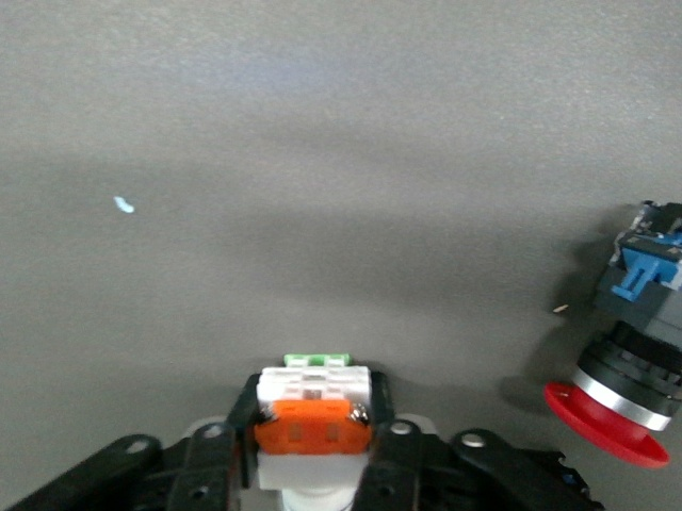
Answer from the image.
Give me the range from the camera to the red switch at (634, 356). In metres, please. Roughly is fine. Roughly 0.12 metres.
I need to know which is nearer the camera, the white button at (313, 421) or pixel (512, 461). Pixel (512, 461), it seems.
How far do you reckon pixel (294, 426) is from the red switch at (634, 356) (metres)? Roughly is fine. 0.11 metres
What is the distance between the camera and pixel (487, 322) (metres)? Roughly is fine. Roughly 0.15 metres.
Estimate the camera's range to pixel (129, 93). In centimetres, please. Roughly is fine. Roughly 13 centimetres from the viewpoint.
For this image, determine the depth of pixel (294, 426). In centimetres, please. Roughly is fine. Looks like 13 centimetres.
